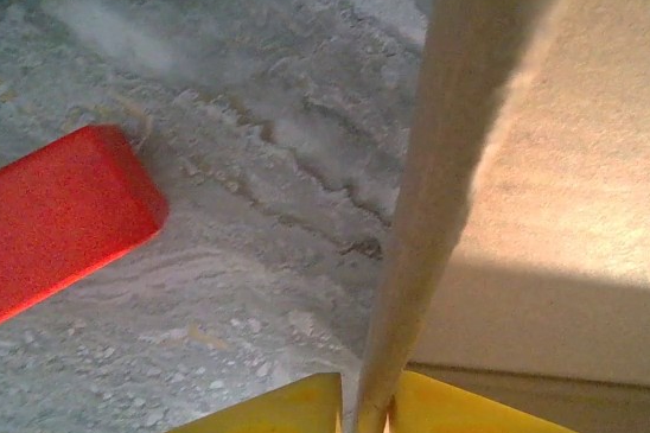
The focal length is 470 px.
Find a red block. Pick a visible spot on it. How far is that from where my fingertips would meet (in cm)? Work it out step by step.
Where the fingertips would meet: pixel (362, 397), depth: about 9.3 cm
Red block: pixel (63, 210), depth: about 10.5 cm
Forward = object depth - fingertip depth = 10.5 - 9.3 = 1.2 cm
Right of the fingertips: about -6.8 cm
Down from the fingertips: about -3.8 cm
Straight-line distance = sqrt(forward^2 + right^2 + down^2) = sqrt(1.2^2 + (-6.8)^2 + (-3.8)^2) = 7.9 cm
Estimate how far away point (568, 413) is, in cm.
17.5
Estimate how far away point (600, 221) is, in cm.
15.6
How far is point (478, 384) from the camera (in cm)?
17.4
